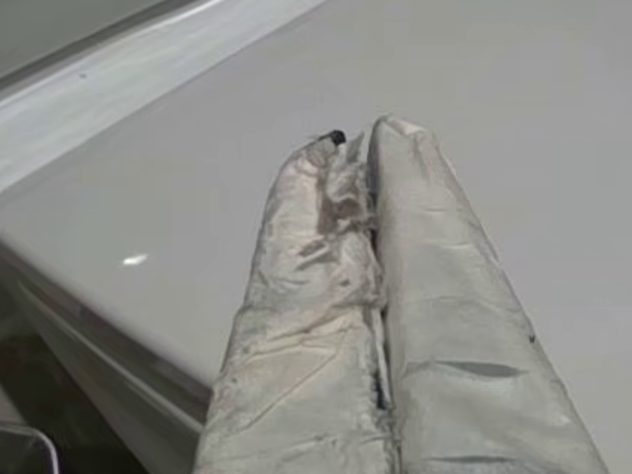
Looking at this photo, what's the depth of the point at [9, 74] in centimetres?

51.3 cm from the camera.

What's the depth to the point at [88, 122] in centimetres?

About 50.8 cm.

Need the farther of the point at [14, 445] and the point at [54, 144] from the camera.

Farther: the point at [14, 445]

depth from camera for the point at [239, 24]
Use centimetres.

Looks like 54.1 cm.

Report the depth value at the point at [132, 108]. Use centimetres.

Roughly 51.2 cm from the viewpoint.

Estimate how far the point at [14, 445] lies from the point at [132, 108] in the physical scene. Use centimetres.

approx 22.6 cm

